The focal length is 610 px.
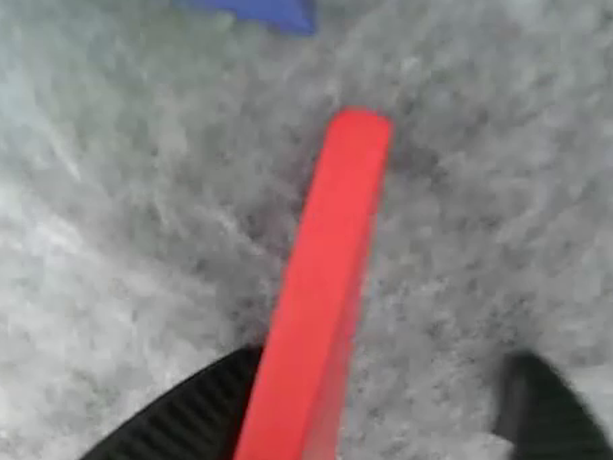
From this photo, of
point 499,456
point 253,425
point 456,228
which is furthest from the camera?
point 499,456

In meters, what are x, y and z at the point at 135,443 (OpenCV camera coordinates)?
(-0.026, 0.032, 0.091)

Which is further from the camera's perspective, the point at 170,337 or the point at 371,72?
the point at 170,337

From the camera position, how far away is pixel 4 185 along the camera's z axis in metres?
0.10

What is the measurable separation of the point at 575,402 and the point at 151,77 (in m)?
0.09

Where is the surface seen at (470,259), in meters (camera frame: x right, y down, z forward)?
(0.029, 0.005, 0.105)

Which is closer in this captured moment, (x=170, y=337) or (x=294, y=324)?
(x=294, y=324)

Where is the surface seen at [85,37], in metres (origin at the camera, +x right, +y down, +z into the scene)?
(-0.031, -0.027, 0.087)

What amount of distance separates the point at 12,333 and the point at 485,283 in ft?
0.29

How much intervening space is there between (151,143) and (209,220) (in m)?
0.01

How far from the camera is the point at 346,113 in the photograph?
0.09 meters

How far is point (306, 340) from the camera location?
3.31 inches

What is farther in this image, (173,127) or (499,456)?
(499,456)

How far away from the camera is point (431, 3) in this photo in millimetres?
85

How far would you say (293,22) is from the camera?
78 mm

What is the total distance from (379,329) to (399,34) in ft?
0.17

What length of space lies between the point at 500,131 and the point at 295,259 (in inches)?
1.47

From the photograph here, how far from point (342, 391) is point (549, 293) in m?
0.04

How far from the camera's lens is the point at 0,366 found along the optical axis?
11.7 centimetres

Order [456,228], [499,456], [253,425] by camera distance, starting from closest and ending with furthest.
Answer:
[253,425] → [456,228] → [499,456]

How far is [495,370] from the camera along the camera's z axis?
118 millimetres

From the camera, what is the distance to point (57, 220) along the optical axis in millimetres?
102

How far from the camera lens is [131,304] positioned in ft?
0.36
